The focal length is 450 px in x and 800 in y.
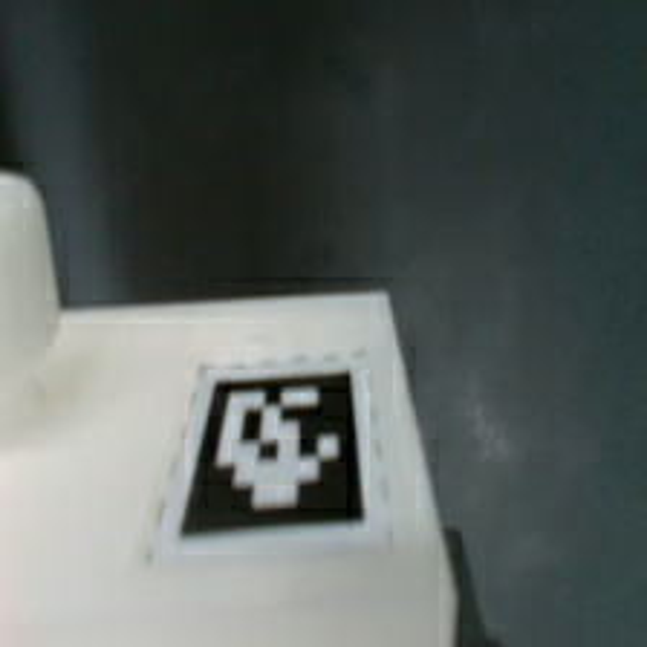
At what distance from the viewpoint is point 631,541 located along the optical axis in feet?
0.554

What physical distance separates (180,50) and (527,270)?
4.32 inches

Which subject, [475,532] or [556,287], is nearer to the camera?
[556,287]

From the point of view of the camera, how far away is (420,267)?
0.468 feet

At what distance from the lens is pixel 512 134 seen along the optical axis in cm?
13.4

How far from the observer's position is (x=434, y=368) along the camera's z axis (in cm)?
15.1

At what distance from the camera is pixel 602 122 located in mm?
134

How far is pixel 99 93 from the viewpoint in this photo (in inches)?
5.06

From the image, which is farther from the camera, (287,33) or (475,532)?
(475,532)

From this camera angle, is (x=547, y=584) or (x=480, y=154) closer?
(x=480, y=154)

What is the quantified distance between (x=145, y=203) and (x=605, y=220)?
5.48 inches

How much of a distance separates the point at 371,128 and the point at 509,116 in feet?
0.132

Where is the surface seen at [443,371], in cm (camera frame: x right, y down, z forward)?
(3.8, 1.0, 15.1)

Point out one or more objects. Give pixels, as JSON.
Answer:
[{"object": "tray", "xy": [281, 449]}]

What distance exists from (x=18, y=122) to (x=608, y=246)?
0.177 metres

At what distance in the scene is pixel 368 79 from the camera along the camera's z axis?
0.129 metres

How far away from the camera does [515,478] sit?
16.1cm

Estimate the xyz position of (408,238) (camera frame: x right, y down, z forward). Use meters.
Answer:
(0.025, -0.014, 0.140)
